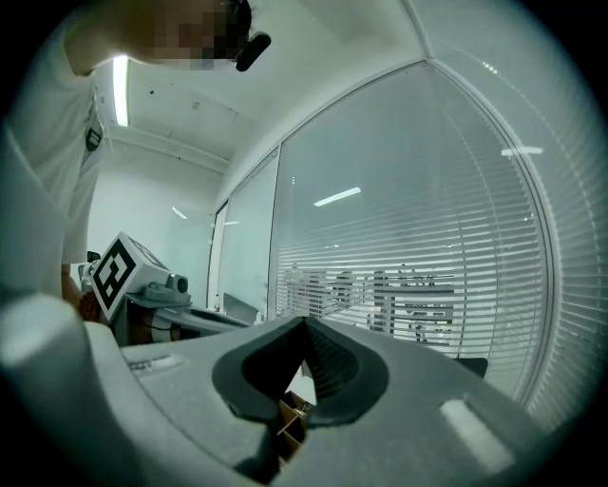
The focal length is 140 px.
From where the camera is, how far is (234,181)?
5.771ft

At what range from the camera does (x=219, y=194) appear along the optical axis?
2.176 m

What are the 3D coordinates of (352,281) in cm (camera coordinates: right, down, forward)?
(19.4, 15.9, 56.6)

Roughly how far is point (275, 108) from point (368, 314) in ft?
7.588

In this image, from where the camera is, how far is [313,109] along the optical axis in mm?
929

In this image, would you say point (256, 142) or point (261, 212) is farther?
point (256, 142)

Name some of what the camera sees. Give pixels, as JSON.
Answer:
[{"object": "container", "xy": [291, 418]}]

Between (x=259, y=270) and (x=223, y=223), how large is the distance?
1.180 metres

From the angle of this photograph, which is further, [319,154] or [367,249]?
[319,154]

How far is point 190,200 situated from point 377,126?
2857 mm

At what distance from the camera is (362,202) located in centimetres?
59.8

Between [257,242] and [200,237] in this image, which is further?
[200,237]

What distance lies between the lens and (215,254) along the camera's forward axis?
1.832 metres

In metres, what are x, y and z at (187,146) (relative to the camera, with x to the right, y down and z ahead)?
(-2.178, -1.760, 1.926)

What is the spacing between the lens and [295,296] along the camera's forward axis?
0.741 metres

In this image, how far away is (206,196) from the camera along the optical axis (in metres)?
2.285

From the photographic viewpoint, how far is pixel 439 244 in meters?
0.384

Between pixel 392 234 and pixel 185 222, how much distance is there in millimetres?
2847
